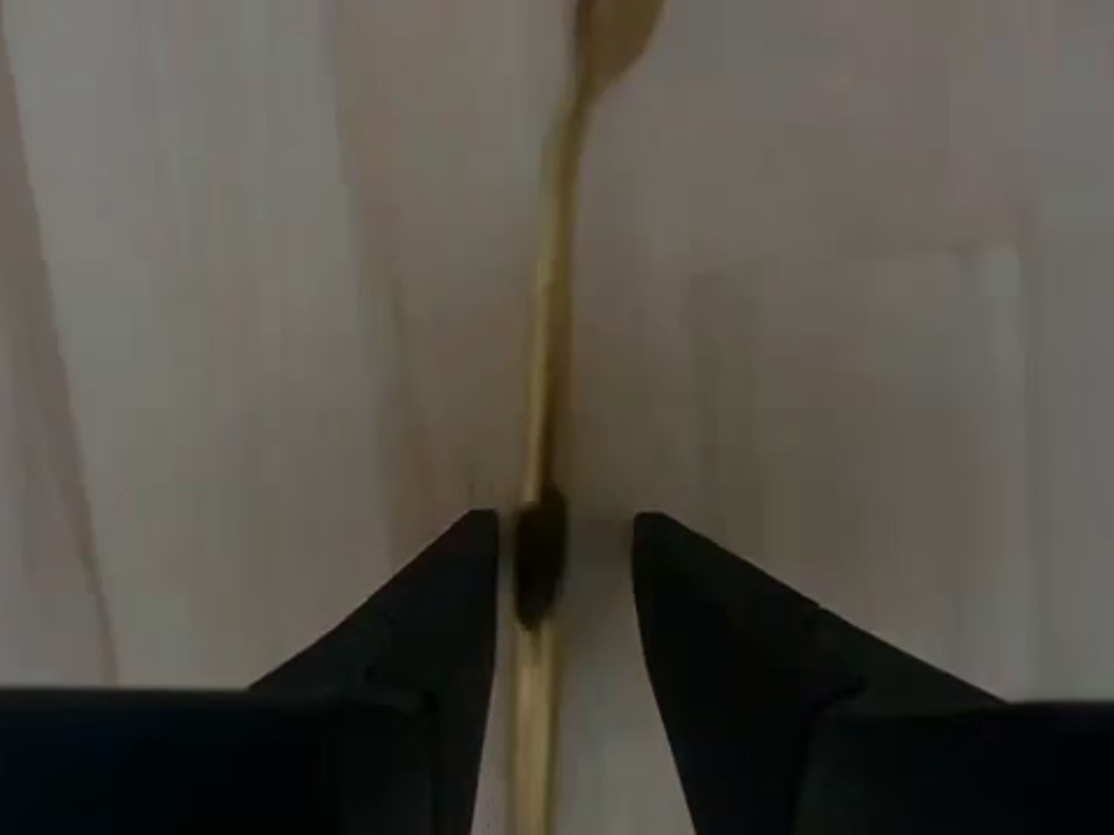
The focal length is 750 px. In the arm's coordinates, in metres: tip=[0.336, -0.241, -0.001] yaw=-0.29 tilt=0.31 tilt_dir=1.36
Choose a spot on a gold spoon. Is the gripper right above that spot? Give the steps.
Gold spoon: at (537, 590)
Going straight down, the gripper lands at: (576, 547)
Gap right in the image ≈ -0.006 m
Gap up in the image ≈ -0.007 m
Image right, in the arm's axes = (cos(yaw), sin(yaw)) = (cos(-0.29), sin(-0.29)) = (0.958, -0.286)
Image up, in the arm's axes = (-sin(yaw), cos(yaw)) = (0.286, 0.958)
Move = gap right × image right + gap up × image up = -0.006 × (0.958, -0.286) + (-0.007) × (0.286, 0.958) = (-0.008, -0.005) m
Goal = tip + move = (0.336, -0.241) + (-0.008, -0.005) = (0.328, -0.246) m
Distance to move = √((-0.008)² + (-0.005)²) = 0.009 m
Lined up (within 0.02 m)? 0.009 < 0.02, so yes
